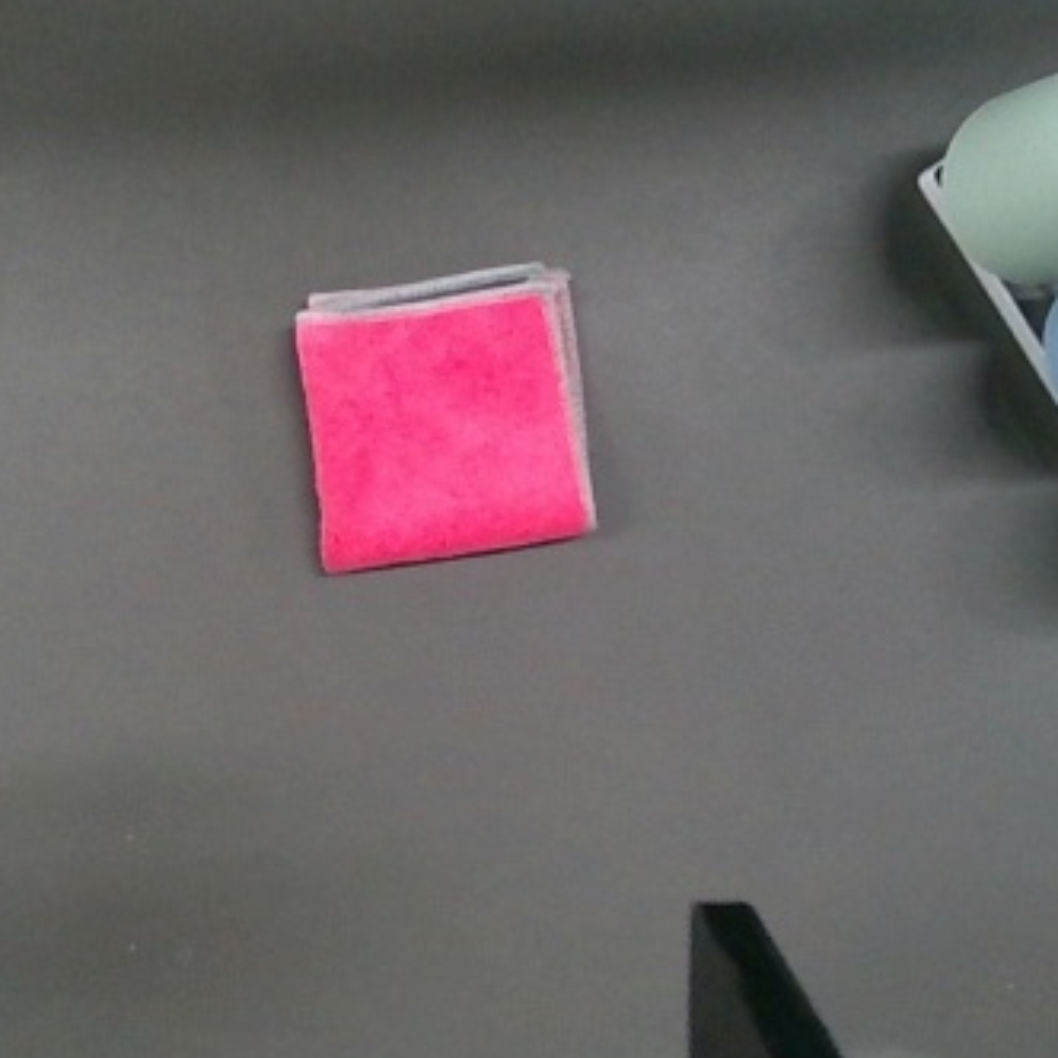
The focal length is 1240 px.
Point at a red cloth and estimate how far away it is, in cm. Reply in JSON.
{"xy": [444, 387], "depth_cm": 53.7}
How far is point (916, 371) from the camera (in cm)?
54.8
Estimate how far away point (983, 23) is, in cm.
53.8
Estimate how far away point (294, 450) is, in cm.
55.9
